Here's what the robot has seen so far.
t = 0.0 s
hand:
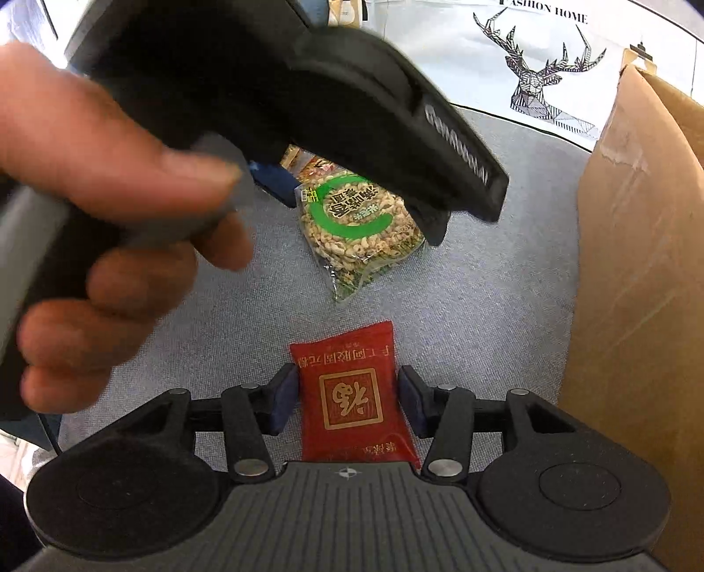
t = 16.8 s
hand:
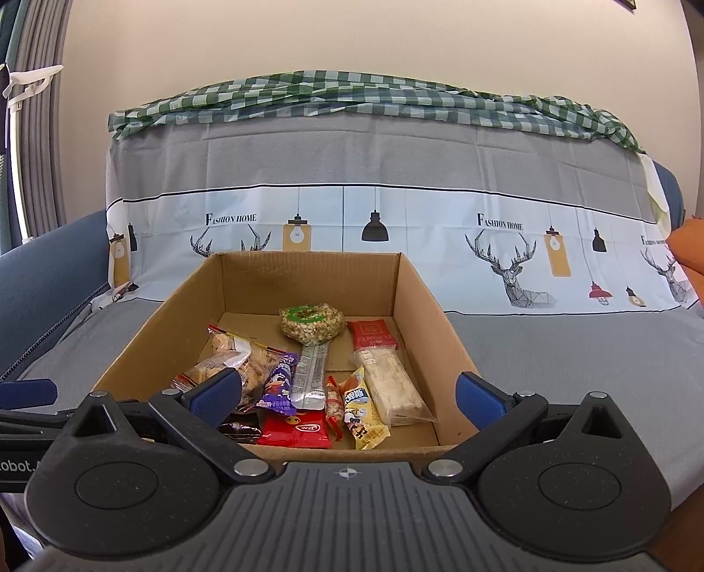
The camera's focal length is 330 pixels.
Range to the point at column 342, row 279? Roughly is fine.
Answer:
480 mm
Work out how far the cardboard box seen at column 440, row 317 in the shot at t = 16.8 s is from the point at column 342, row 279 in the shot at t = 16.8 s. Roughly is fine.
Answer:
209 mm
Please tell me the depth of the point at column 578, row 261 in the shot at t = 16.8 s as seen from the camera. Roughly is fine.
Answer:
670 mm
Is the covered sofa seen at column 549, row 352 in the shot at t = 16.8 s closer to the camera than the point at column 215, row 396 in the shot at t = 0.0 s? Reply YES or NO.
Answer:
NO
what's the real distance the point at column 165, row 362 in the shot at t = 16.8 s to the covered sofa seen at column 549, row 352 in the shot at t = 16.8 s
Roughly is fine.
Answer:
533 mm
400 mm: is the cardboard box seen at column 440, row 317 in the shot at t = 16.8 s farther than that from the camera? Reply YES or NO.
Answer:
NO
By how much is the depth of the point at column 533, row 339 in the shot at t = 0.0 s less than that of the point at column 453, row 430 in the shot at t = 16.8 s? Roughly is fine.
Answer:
63 mm
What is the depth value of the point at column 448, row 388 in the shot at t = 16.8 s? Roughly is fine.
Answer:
266 mm
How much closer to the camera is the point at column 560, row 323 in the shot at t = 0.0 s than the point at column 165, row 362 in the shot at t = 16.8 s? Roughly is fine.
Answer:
136 mm
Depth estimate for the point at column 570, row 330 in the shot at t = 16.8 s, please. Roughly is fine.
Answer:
512 mm
